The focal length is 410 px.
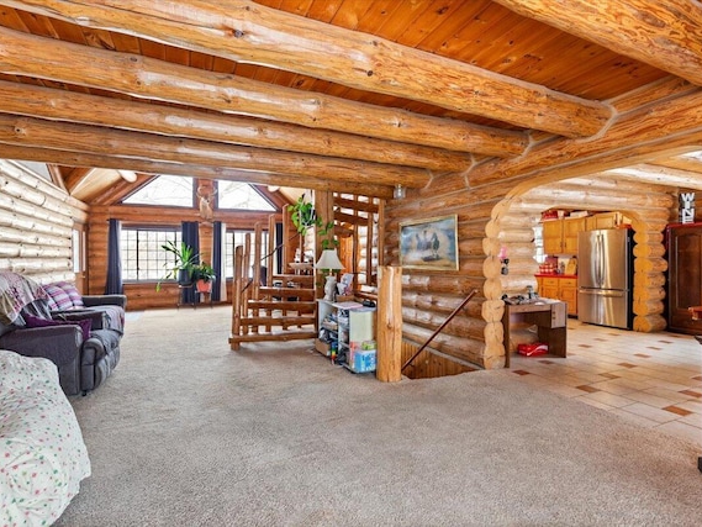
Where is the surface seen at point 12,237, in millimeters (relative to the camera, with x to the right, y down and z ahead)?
(-4432, -340, 5270)

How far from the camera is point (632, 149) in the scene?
3.33 metres

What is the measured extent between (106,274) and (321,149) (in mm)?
8469

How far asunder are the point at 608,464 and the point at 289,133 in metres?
3.64

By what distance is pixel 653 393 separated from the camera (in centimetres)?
403

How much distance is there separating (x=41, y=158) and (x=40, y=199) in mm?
2132

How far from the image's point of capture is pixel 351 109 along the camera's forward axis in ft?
11.3

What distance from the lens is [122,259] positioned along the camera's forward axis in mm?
10691

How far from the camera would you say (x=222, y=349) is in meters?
5.78

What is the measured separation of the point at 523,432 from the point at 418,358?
2929 mm

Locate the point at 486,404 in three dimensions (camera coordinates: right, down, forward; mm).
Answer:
(1186, 1231, 3618)

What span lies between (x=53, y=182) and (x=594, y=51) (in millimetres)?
8044

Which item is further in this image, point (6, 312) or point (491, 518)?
point (6, 312)

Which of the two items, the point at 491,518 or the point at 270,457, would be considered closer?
the point at 491,518

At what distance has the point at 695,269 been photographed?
6.93 m

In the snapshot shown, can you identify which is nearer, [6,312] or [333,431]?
[333,431]

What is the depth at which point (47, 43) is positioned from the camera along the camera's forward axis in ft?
7.96

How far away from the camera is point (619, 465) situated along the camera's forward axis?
257cm

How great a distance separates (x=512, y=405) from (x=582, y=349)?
2.97 m

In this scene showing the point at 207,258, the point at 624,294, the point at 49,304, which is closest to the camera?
the point at 49,304

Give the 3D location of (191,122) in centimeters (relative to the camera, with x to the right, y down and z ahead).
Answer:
(-142, -126, 362)

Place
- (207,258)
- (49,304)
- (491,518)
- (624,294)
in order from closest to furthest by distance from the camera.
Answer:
1. (491,518)
2. (49,304)
3. (624,294)
4. (207,258)

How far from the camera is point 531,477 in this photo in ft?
7.96
